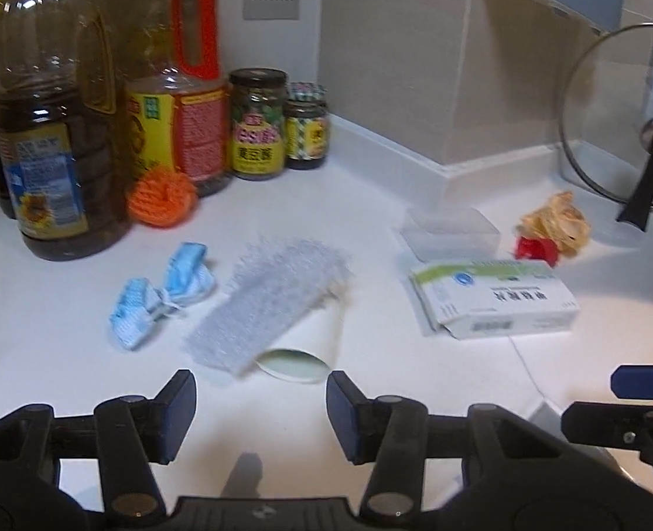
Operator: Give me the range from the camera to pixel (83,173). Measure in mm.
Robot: 310 millimeters
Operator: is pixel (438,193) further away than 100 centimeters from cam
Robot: no
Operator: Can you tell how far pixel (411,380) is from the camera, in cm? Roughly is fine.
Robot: 28 centimeters
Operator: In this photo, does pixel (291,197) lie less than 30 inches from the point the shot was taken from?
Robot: yes
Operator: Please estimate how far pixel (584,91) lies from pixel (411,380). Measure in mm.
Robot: 652 millimeters
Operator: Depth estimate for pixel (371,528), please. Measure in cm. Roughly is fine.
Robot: 6 centimeters
